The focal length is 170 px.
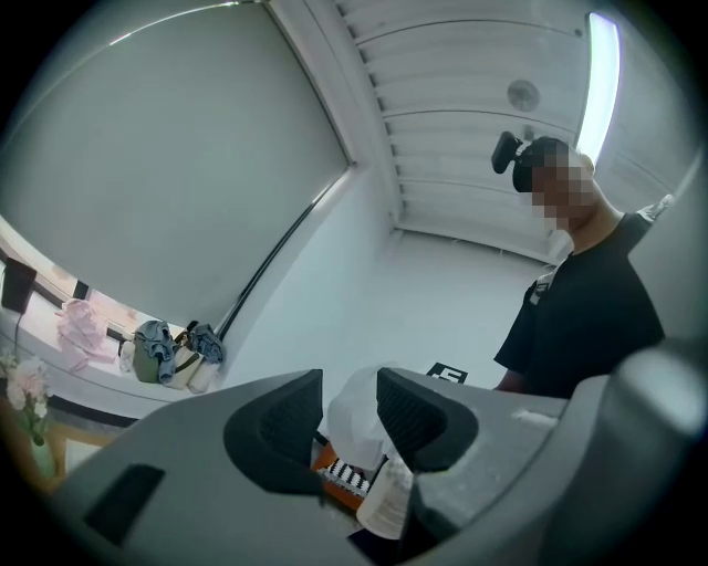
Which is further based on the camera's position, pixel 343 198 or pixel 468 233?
pixel 468 233

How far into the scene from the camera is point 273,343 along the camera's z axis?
1096 millimetres

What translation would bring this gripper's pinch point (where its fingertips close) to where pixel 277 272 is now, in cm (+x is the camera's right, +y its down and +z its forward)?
(-52.8, -13.5, 99.0)

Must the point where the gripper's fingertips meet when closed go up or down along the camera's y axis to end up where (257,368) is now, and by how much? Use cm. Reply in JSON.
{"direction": "down", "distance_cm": 54.3}

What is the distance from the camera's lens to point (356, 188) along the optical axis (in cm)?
140.3

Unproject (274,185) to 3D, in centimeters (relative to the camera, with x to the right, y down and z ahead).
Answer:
(-54.7, -70.6, 102.3)

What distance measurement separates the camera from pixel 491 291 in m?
1.48

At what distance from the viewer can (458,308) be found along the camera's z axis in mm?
1540

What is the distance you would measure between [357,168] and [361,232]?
2.192ft

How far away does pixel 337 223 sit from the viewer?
1336mm

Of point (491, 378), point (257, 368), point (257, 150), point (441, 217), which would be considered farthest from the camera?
point (441, 217)

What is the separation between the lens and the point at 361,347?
5.528 ft

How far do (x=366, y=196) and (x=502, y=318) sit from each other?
1.86m

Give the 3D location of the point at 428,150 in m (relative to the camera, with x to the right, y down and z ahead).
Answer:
(0.753, -1.316, 1.301)

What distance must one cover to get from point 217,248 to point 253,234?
0.854ft

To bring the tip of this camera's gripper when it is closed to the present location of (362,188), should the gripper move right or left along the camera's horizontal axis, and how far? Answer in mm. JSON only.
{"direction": "right", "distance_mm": 89}

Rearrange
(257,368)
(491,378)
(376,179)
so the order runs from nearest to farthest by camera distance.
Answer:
(257,368), (491,378), (376,179)

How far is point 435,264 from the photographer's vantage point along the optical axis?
185.5cm

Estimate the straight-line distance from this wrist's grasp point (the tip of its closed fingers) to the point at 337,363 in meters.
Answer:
1.76

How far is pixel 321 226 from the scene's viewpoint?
1191 millimetres

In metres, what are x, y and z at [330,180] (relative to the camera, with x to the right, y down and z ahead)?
(-0.205, -0.972, 1.412)

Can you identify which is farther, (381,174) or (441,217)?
(441,217)

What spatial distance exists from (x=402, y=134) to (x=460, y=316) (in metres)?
1.92

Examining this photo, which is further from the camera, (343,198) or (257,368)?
(343,198)

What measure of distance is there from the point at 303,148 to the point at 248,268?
1.02m

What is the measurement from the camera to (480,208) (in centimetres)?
148.6

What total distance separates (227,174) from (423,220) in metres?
2.15
